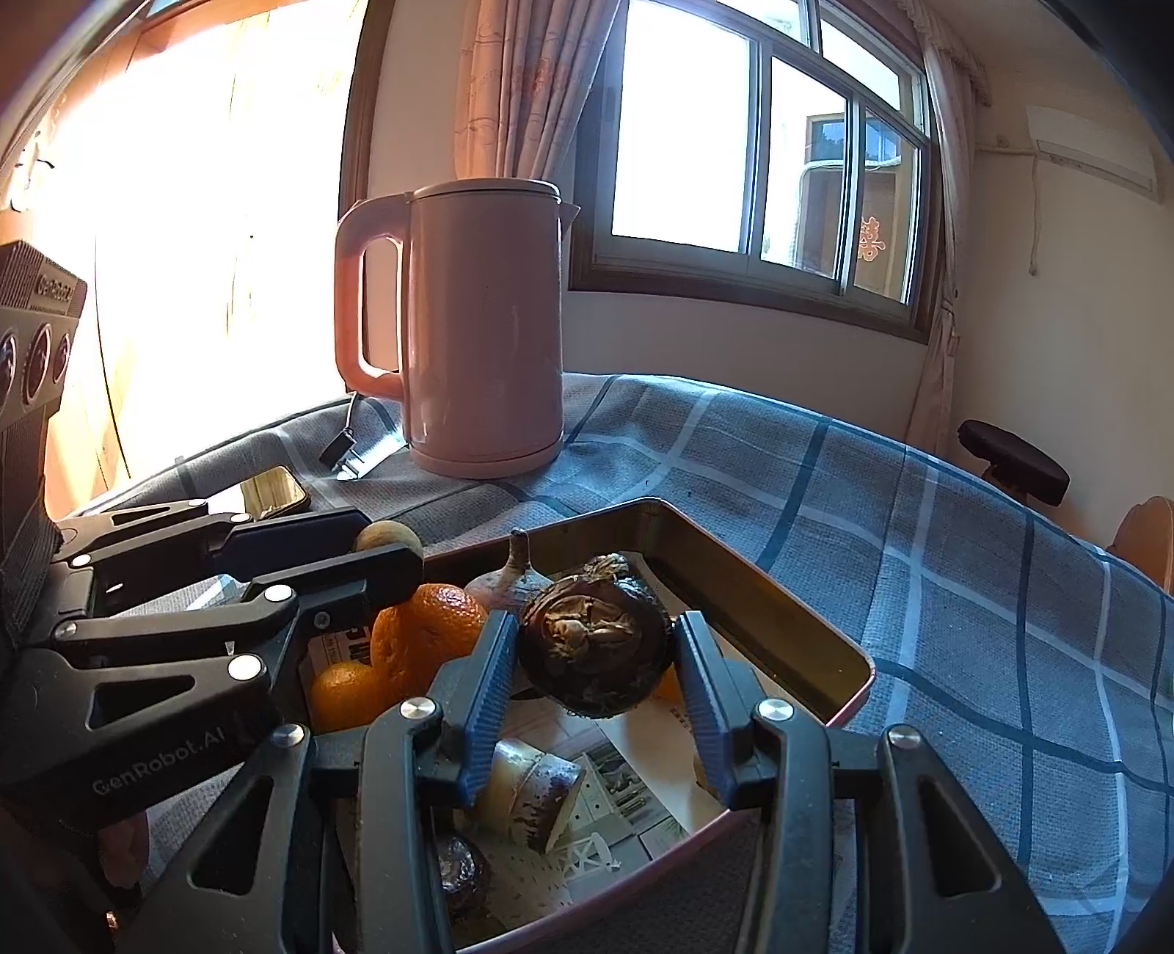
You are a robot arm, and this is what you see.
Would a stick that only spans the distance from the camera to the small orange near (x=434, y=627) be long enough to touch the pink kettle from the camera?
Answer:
no
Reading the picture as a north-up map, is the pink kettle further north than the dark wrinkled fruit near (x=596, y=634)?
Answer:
yes
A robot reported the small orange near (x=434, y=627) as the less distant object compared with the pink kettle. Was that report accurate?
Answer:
yes
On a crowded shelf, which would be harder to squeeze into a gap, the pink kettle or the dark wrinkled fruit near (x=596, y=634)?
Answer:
the pink kettle
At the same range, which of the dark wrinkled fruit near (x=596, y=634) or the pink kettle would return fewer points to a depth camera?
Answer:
the dark wrinkled fruit
